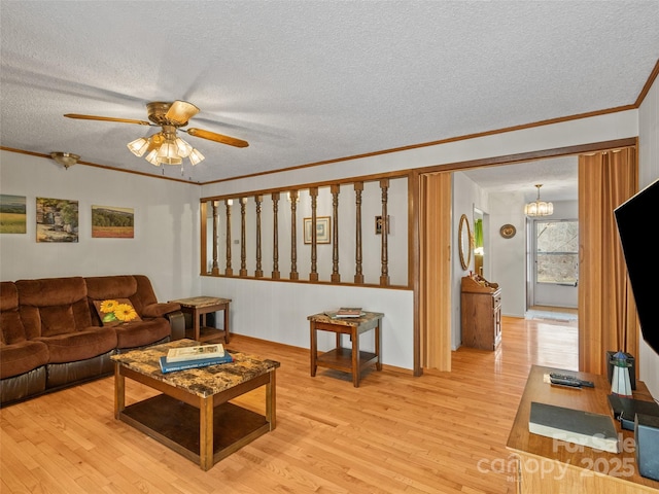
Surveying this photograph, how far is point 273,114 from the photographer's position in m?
2.85

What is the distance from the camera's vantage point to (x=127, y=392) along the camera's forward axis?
3254 millimetres

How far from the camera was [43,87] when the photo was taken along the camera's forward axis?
92.0 inches

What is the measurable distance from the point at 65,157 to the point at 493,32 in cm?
431

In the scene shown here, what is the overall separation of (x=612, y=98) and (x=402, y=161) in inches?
70.2

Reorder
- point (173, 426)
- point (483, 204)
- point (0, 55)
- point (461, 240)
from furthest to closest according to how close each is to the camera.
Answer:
point (483, 204), point (461, 240), point (173, 426), point (0, 55)

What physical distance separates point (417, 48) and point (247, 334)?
437 cm

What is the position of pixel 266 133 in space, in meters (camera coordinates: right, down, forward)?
(-0.59, -1.06, 3.31)

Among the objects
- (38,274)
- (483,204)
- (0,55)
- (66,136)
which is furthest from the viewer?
(483,204)

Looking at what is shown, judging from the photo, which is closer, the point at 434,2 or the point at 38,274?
the point at 434,2

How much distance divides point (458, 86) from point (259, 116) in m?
1.53

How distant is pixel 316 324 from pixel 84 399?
2.14m

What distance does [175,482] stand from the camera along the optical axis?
6.60 feet

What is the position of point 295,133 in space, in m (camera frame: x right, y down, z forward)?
(-0.32, -1.06, 3.31)

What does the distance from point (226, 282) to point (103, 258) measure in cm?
163

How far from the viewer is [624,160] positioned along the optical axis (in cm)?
274

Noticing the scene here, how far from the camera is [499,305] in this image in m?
5.16

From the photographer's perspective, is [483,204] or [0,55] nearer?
[0,55]

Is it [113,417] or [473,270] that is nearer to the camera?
[113,417]

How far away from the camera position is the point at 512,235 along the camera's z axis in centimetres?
690

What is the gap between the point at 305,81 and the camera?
228 cm

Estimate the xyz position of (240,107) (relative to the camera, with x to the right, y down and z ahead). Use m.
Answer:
(-0.68, -1.06, 2.70)

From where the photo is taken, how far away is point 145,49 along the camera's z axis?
1.89 metres
